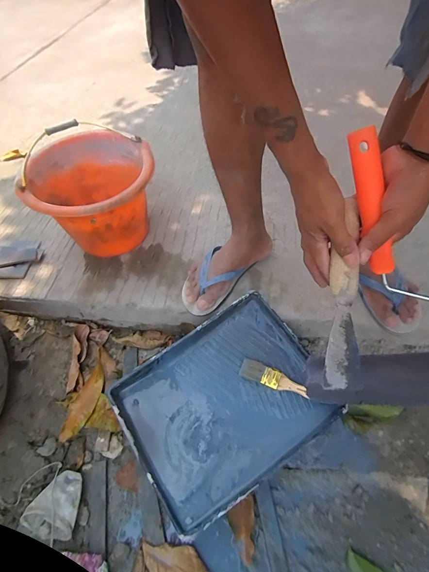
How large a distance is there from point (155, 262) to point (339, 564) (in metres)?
0.656

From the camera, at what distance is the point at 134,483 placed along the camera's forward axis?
0.567m

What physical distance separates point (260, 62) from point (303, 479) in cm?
64.8

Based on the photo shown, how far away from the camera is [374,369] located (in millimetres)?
378

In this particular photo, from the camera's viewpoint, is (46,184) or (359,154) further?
(46,184)

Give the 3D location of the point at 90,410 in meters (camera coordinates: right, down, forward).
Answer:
(-0.256, 0.257, 0.631)

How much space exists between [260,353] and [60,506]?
446 mm

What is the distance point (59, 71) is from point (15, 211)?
1100 millimetres

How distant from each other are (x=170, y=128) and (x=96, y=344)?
822 mm

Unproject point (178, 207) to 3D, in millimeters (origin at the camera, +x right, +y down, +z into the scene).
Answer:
(-101, -220, 848)

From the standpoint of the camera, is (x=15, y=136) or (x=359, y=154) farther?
(x=15, y=136)

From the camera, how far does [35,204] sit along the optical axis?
564 mm

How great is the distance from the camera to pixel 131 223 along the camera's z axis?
0.680 meters

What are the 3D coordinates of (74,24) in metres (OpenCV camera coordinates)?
(-0.907, -1.699, 1.979)

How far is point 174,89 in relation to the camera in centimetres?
128.4

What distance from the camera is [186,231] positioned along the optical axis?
0.787 metres

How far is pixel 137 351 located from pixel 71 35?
85.61 inches

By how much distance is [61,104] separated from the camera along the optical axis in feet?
4.109

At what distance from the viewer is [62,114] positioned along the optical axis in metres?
1.200

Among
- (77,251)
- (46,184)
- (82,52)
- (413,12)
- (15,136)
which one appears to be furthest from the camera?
(82,52)

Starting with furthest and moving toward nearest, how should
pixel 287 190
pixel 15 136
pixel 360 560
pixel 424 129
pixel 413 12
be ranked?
pixel 15 136 > pixel 287 190 > pixel 360 560 > pixel 413 12 > pixel 424 129

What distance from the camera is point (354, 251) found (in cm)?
34.0

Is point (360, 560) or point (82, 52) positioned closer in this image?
point (360, 560)
